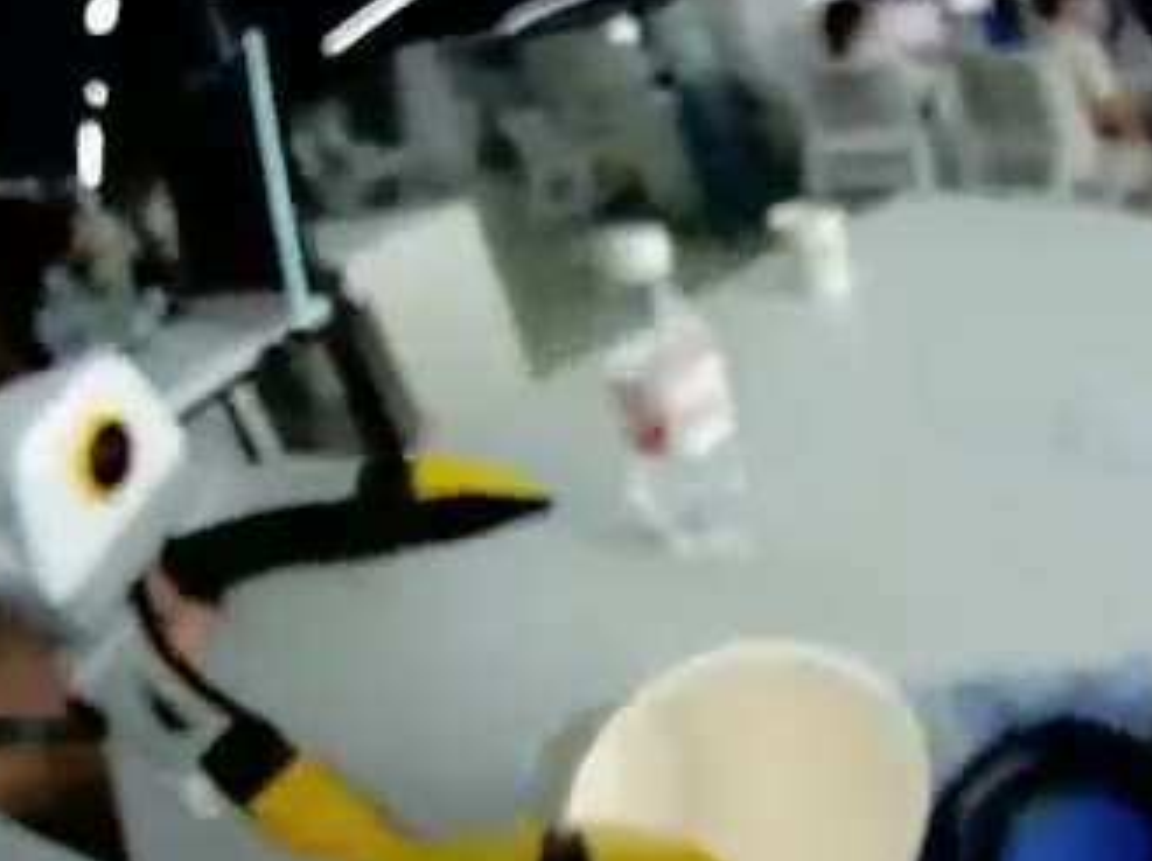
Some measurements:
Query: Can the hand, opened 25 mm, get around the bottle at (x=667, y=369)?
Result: no
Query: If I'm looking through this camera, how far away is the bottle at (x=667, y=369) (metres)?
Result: In camera coordinates, the bottle at (x=667, y=369) has a depth of 0.356 m.
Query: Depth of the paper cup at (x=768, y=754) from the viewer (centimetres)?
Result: Measured from the camera, the paper cup at (x=768, y=754) is 12.5 cm away.
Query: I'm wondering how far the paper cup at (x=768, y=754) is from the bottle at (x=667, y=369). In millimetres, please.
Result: The distance of the bottle at (x=667, y=369) from the paper cup at (x=768, y=754) is about 256 mm.
